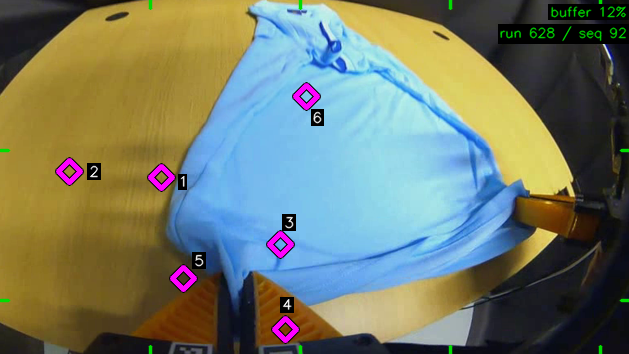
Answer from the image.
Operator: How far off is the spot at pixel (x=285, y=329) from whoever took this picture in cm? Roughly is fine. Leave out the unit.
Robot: 9
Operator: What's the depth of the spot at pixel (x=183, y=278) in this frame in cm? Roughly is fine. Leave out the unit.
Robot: 15
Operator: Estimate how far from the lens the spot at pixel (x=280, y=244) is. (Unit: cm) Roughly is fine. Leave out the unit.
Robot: 18
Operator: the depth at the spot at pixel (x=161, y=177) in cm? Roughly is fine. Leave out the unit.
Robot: 18
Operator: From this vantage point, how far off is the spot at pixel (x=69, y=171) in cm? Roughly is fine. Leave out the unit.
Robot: 15
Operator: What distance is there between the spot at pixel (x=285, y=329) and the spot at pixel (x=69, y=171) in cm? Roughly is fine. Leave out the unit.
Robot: 23
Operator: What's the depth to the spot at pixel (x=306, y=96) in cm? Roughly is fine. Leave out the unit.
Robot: 27
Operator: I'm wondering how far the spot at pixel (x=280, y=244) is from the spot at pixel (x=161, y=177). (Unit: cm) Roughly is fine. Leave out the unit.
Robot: 11
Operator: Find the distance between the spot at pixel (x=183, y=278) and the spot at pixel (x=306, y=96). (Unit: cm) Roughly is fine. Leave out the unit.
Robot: 23
